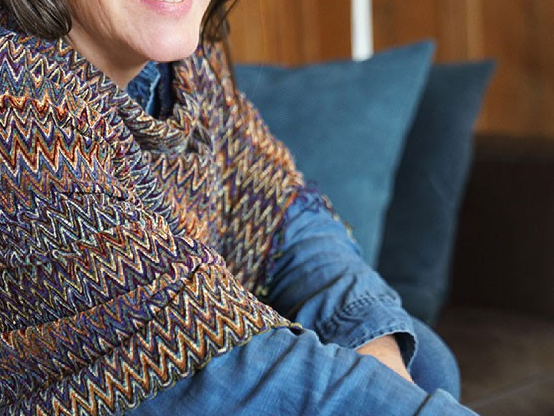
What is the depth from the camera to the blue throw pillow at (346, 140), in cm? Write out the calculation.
Edge pixels: (374, 54), (374, 267)
Physical size across the line of sight ≈ 19.8 cm
Size in the image = 267 − 54 = 213 px
Focal length ≈ 1720 px
Depth = focal length × physical size / size in the image = 1720 × 19.8 / 213 = 159.9 cm
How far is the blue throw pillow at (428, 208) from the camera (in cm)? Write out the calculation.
Edge pixels: (463, 62), (410, 314)
Physical size across the line of sight ≈ 24.1 cm
Size in the image = √((463 − 410)² + (314 − 62)²) = 258 px
Depth = focal length × physical size / size in the image = 1720 × 24.1 / 258 = 160.7 cm
